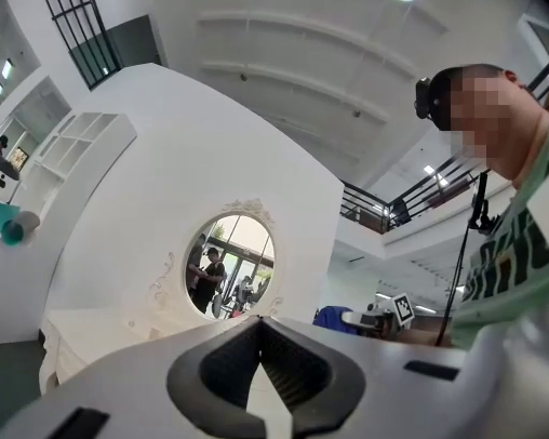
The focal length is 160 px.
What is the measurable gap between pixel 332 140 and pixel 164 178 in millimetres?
5066

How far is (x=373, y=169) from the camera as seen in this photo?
436.3 centimetres

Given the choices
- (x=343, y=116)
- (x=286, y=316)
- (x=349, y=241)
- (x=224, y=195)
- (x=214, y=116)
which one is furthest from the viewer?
(x=343, y=116)

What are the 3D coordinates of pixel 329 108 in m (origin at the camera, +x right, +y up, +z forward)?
(1.556, 3.098, 4.109)

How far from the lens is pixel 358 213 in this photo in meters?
3.033

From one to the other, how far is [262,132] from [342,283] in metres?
3.691

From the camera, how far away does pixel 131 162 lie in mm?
942

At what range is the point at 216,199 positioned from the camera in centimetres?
92.0

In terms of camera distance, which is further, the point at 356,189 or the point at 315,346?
the point at 356,189

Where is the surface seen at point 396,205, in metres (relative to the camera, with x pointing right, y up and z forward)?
(2.582, 0.329, 3.118)

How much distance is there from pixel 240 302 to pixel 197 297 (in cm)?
22.3

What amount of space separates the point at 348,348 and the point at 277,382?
2.08 inches

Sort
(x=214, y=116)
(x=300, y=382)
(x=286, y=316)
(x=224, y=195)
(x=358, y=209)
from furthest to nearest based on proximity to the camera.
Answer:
(x=358, y=209), (x=214, y=116), (x=224, y=195), (x=286, y=316), (x=300, y=382)

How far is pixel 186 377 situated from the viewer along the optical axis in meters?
0.037

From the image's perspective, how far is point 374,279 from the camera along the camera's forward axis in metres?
3.812

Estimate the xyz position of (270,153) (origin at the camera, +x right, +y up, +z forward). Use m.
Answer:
(-0.022, 0.474, 1.135)

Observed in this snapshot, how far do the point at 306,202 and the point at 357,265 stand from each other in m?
3.394

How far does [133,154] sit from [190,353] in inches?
59.56

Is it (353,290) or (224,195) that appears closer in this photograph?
(224,195)

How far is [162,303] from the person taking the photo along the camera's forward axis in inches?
24.81

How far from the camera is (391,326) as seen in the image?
26.4 centimetres

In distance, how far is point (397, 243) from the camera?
2512 millimetres

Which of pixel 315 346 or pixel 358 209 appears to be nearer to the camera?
pixel 315 346
